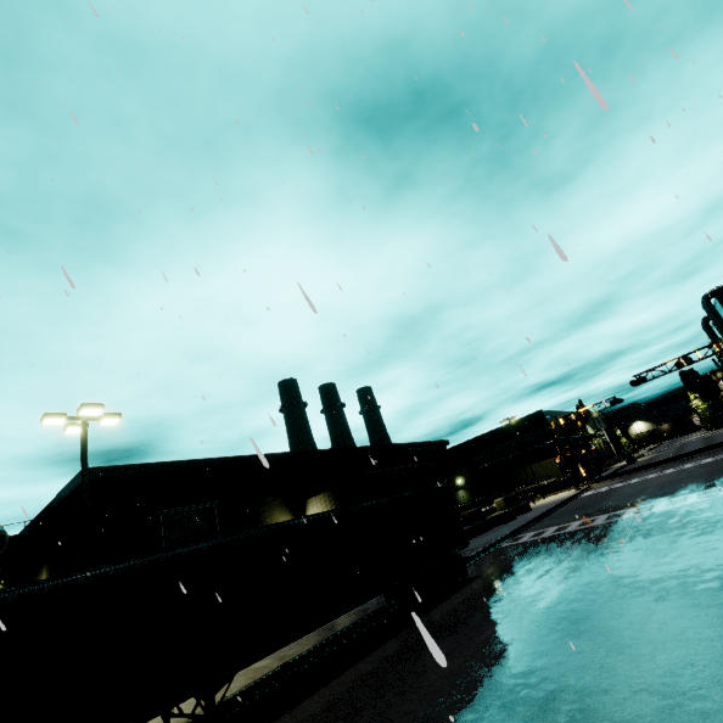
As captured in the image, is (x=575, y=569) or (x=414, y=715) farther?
(x=575, y=569)

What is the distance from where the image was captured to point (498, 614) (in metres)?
10.6

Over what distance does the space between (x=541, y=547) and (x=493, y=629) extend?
1031cm

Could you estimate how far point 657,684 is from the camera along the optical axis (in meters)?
5.36

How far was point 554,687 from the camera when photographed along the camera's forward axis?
20.2 feet

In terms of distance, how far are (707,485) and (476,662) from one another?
19938 mm

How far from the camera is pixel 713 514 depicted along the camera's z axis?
13.7m

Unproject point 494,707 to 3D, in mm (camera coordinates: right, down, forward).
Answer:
(2167, 5627, 6134)

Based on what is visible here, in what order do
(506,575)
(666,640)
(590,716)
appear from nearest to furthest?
(590,716), (666,640), (506,575)

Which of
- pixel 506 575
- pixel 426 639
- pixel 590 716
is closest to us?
pixel 426 639

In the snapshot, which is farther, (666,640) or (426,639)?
(666,640)

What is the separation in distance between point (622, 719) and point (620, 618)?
3.58 m

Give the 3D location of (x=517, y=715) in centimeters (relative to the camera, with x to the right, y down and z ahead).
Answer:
(238, 538, 574)

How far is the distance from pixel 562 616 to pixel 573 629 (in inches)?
39.6

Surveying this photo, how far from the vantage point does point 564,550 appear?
15.8m

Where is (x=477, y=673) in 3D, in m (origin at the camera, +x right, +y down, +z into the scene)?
(2.31, 6.19, 7.51)

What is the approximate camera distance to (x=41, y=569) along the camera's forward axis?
98.2ft

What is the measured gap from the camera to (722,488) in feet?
58.5

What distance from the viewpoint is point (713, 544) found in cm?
1046

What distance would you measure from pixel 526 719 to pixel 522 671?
163 cm

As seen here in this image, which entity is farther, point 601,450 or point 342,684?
point 601,450

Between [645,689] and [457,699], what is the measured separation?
3.08m

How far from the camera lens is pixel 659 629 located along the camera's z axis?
270 inches
